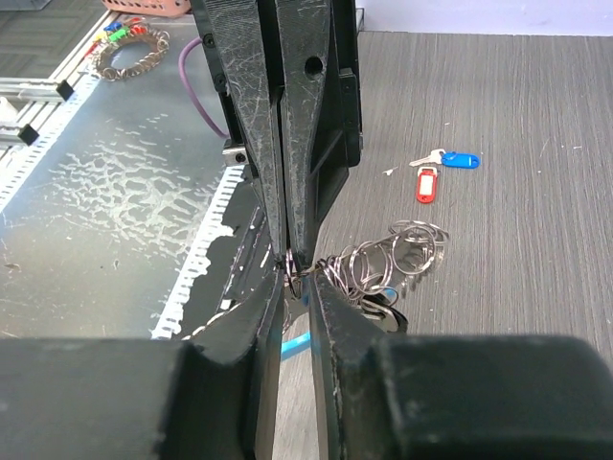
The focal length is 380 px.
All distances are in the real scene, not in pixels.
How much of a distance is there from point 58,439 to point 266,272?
430 millimetres

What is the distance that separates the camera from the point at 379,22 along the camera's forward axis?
0.688 metres

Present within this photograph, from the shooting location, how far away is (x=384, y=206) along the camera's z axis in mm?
484

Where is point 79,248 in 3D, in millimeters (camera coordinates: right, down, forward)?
(-307, 20, 515)

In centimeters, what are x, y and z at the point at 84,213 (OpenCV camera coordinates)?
(-31.7, -3.1, 54.6)

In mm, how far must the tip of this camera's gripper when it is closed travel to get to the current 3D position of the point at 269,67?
88

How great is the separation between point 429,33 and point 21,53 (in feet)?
8.796

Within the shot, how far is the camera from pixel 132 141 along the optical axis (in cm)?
61.1

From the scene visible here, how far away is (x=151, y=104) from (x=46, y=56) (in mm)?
2242

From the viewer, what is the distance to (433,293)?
417 millimetres

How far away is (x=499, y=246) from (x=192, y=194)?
0.404 m

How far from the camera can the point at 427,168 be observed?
19.76 inches

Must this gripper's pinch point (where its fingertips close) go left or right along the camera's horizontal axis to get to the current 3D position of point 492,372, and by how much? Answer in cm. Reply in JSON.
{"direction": "right", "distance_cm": 1.9}

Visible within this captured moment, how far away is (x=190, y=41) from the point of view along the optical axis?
730 mm

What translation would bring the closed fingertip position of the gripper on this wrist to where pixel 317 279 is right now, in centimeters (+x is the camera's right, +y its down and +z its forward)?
(0.8, -0.2, -1.7)

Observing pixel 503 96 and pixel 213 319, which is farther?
pixel 503 96

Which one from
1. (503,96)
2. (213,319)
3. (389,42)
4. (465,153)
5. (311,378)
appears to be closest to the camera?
(311,378)

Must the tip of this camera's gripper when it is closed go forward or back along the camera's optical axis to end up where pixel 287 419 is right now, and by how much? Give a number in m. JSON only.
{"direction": "forward", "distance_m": 0.223}

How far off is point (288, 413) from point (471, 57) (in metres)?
0.598

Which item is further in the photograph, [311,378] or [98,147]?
[98,147]

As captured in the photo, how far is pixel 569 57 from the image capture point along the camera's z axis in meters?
0.576

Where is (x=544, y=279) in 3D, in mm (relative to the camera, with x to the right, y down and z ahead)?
(266, 49, 407)

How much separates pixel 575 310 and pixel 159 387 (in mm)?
466

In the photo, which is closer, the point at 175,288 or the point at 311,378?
the point at 311,378

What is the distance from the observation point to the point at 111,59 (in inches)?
29.18

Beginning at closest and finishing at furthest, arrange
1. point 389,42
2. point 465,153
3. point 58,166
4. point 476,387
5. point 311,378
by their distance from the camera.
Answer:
point 476,387 → point 311,378 → point 465,153 → point 58,166 → point 389,42

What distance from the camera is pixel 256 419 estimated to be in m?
0.071
